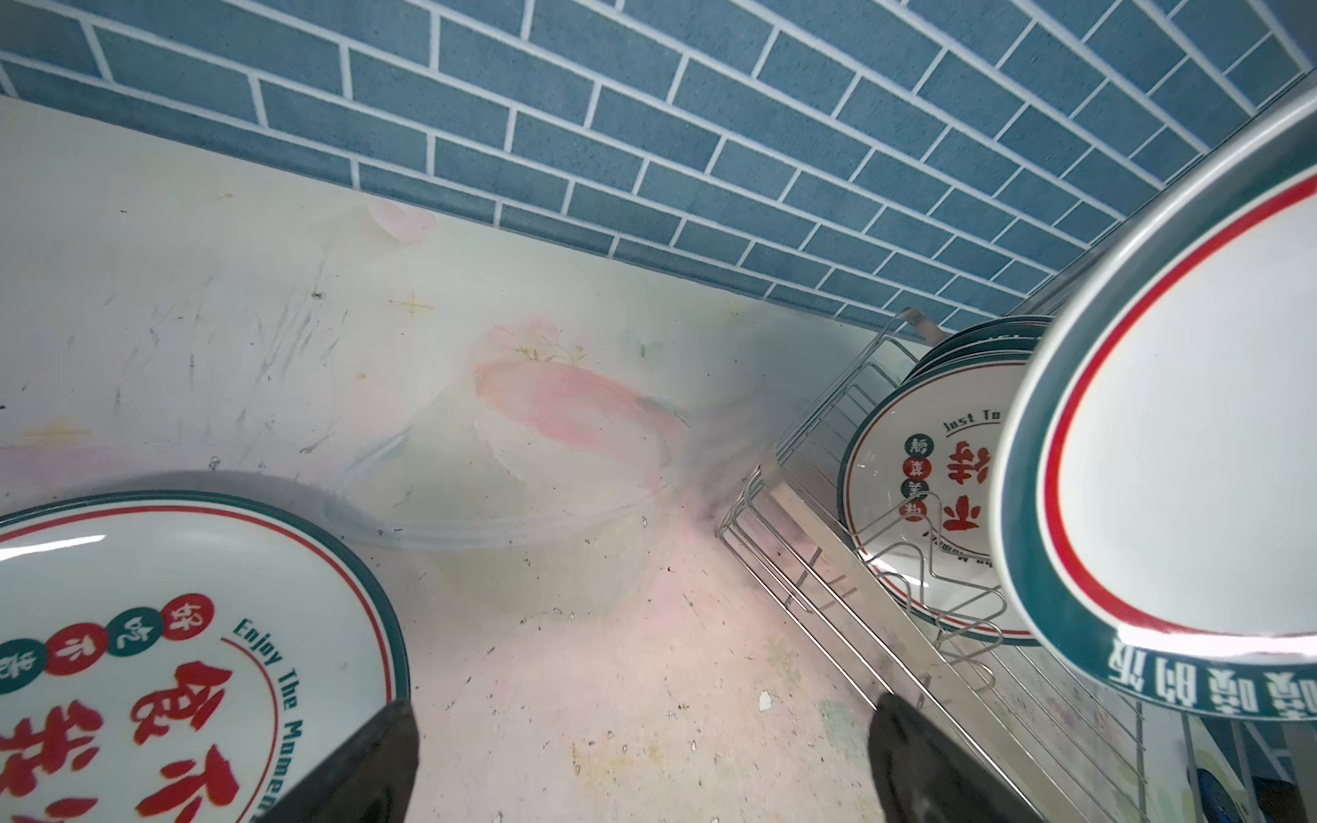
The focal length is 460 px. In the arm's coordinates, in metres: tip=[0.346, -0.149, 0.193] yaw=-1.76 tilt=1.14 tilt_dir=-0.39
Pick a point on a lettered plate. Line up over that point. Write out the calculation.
Lettered plate: at (1154, 481)
Spot straight below the gripper: (490, 776)
Error right in the picture ≈ 0.208 m
Error up in the picture ≈ 0.083 m
Picture right, in the arm's axes = (cos(yaw), sin(yaw)) = (cos(-1.76), sin(-1.76)) = (-0.188, -0.982)
Picture up, in the arm's axes = (-sin(yaw), cos(yaw)) = (0.982, -0.188)
Move = error right · picture right + error up · picture up = 0.208 · (-0.188, -0.982) + 0.083 · (0.982, -0.188) = (0.042, -0.220) m
Target = tip + move = (0.346, -0.149) + (0.042, -0.220) = (0.388, -0.369) m
Distance to move = √(0.042² + (-0.220)²) = 0.224 m
Lined up before moving (within 0.02 m)? 0.224 ≥ 0.02, so no
